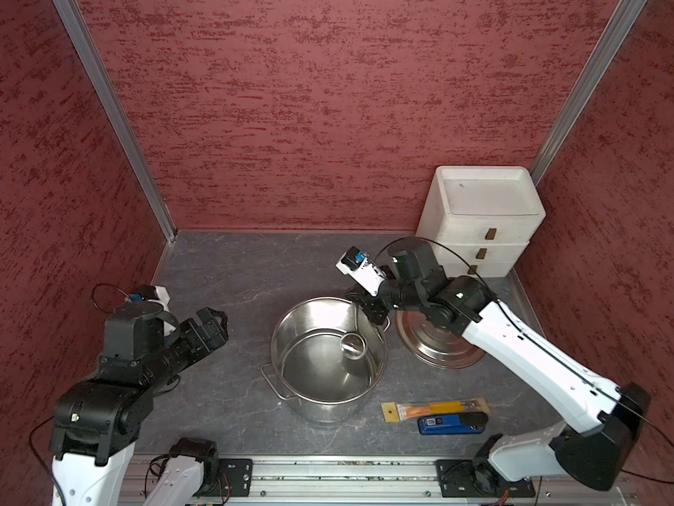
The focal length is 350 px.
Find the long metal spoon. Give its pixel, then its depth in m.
(244, 375), 0.905 m
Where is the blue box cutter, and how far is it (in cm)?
(460, 422), 78.8 cm
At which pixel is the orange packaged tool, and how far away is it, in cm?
(393, 412), 83.7 cm
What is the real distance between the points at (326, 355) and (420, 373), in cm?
25.0
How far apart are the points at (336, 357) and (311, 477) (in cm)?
28.2
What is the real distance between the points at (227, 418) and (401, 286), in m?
0.546
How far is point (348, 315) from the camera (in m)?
0.788
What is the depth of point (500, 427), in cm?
82.9
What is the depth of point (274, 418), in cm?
83.8
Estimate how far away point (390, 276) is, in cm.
67.3
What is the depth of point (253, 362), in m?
0.925
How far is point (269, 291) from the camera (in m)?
1.075
